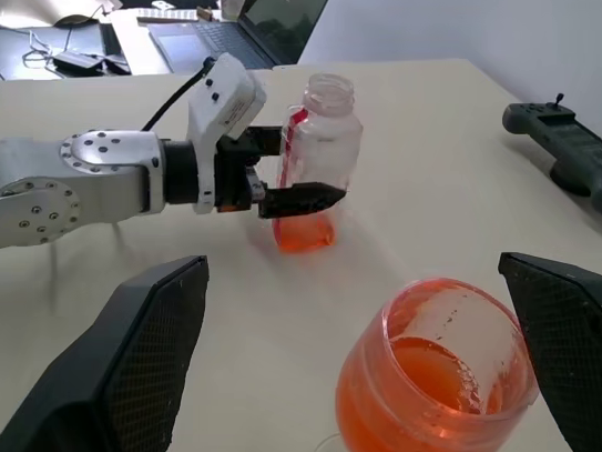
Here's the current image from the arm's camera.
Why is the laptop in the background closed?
The laptop is actually open, with its keyboard visible.
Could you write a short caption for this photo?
A robot arm grips a clear bottle on a pale table, with a glass of orange-red liquid in the foreground.
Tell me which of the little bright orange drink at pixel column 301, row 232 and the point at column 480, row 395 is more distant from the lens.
I think the little bright orange drink at pixel column 301, row 232.
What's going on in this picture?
A white and black robot arm is holding a clear bottle with some reddish-orange liquid in it, while a glass of similar liquid sits between the dark gripper fingers nearest the camera.
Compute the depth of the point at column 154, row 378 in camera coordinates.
I'd say 7.0 cm.
